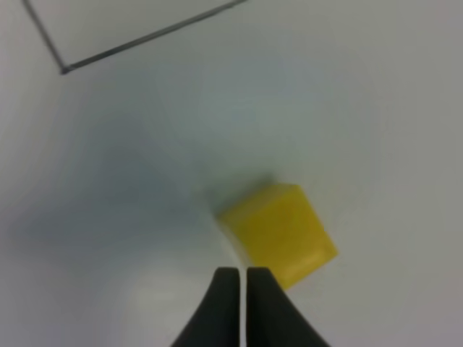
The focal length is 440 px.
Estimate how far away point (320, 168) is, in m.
0.266
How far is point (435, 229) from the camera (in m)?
0.289
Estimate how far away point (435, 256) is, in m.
0.290
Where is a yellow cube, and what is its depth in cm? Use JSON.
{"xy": [275, 225], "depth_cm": 21.4}
